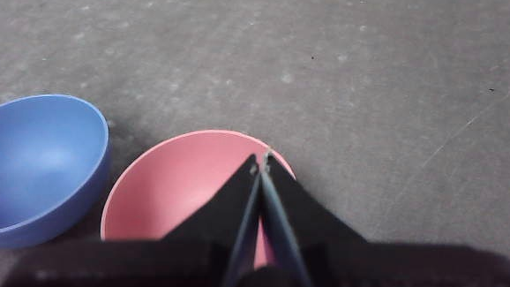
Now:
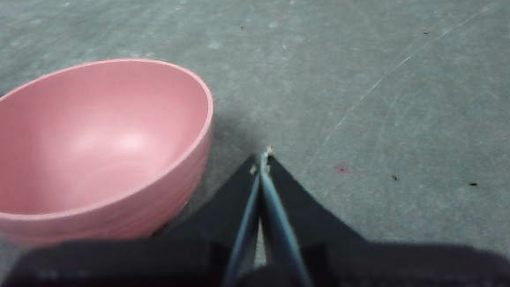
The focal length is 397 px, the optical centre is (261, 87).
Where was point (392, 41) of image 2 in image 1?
[457, 97]
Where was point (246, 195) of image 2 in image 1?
on the gripper
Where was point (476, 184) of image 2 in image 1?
out of view
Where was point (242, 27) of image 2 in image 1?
[313, 57]
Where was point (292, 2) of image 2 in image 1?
[362, 28]
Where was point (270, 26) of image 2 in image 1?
[340, 58]
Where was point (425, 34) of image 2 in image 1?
[491, 92]
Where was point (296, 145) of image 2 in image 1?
[360, 212]
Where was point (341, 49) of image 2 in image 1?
[407, 99]
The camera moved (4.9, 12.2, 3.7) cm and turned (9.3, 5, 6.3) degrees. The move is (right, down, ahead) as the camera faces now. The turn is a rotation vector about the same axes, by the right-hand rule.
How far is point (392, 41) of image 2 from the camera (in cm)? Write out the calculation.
Match in image 1: (457, 97)
Lens distortion: small
Corrected for the turn = (457, 97) rotated by (-9.3, -5, -6.3) degrees = (421, 141)
Parallax in y = 141 - 41 = 100 px
Pixels from centre = 141 - 87 = 54 px
Depth = (focal length * move down - pixels from centre * move ahead) / parallax = (397 * 12.2 - 54 * 3.7) / 100 = (4843.4 - 199.8) / 100 = 4643.6 / 100 = 46.4 cm
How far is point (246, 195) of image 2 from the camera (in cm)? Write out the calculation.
Match in image 1: it moves with the camera, so can't triangulate
Depth ≈ 9.9 cm
